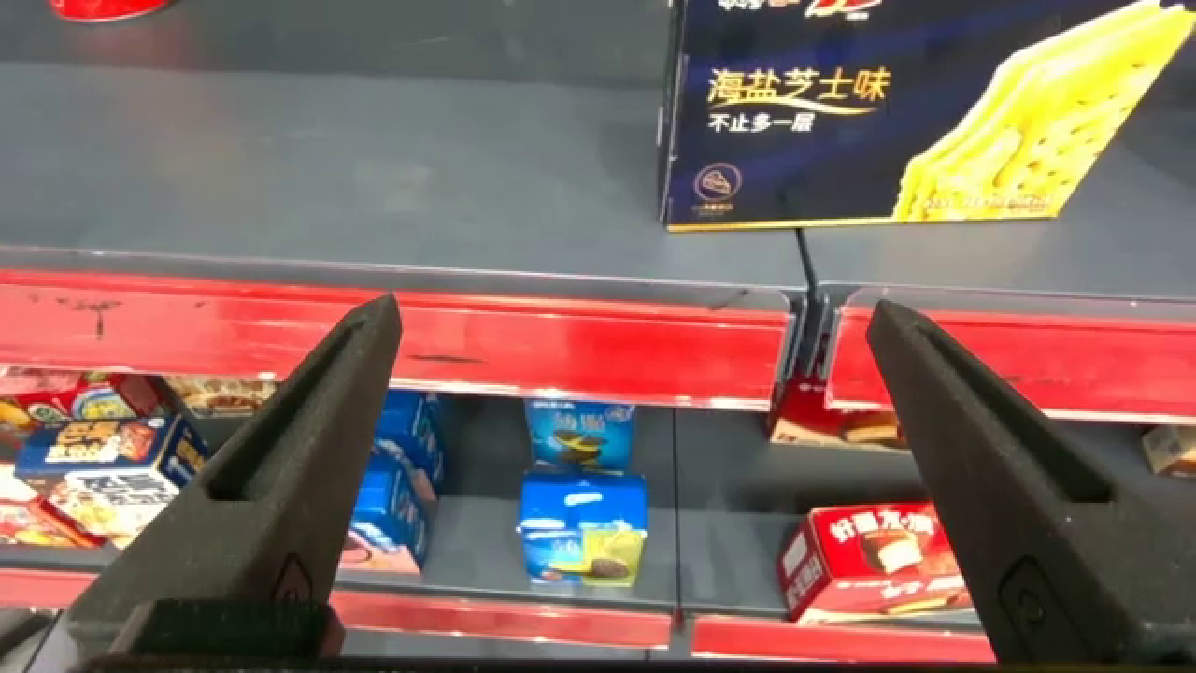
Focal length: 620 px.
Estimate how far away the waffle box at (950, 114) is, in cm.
21.7
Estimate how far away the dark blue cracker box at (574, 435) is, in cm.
56.5
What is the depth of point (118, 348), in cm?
24.1
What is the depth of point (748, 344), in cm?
22.5
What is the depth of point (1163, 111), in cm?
29.5
